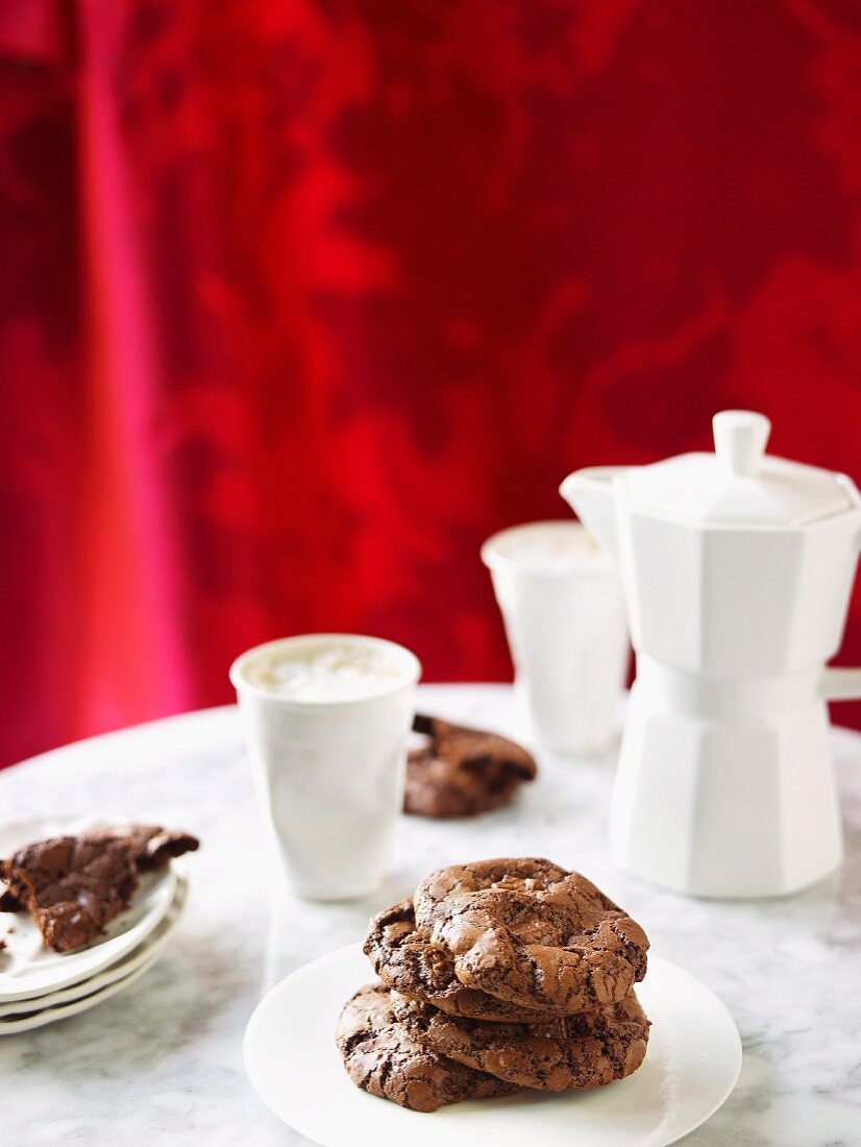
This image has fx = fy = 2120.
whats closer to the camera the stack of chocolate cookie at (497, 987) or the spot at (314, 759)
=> The stack of chocolate cookie at (497, 987) is nearer.
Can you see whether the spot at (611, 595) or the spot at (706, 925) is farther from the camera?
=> It's the spot at (611, 595).
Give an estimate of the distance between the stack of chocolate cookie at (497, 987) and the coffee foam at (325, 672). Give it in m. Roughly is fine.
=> About 0.22 m apart.
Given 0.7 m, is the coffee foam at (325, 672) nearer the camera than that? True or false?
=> False.
